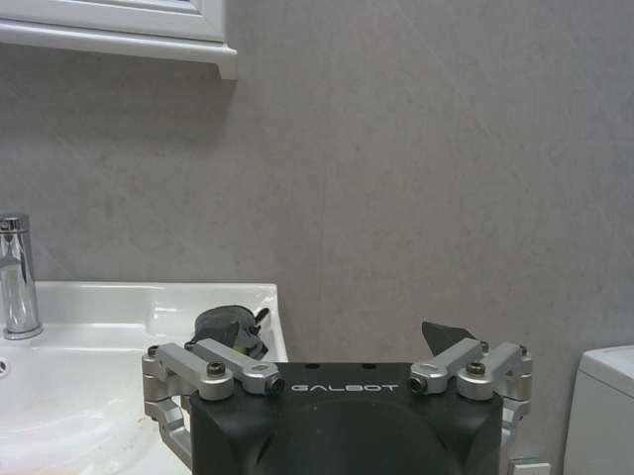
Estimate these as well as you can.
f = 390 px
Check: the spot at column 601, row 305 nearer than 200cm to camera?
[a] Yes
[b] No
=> [a] Yes
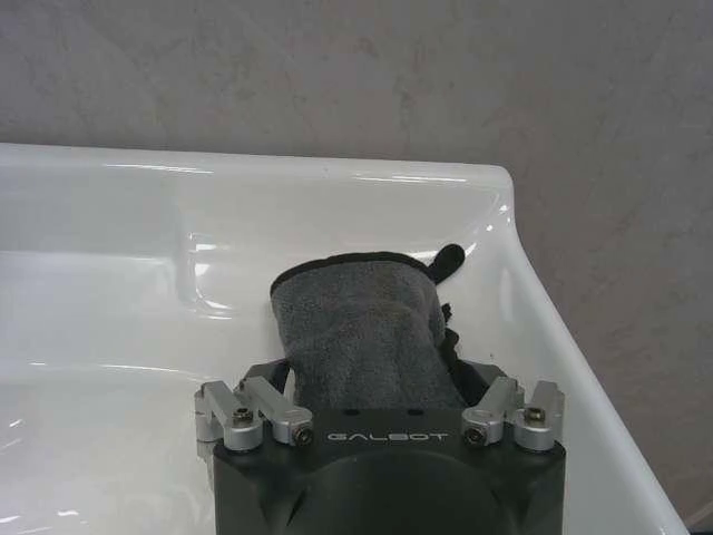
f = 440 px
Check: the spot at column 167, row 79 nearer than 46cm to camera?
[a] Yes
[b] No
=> [a] Yes
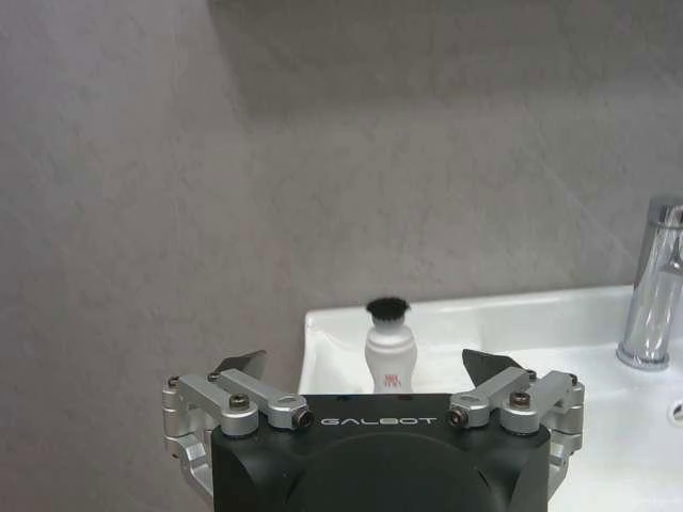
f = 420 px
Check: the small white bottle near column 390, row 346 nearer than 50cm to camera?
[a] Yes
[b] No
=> [a] Yes
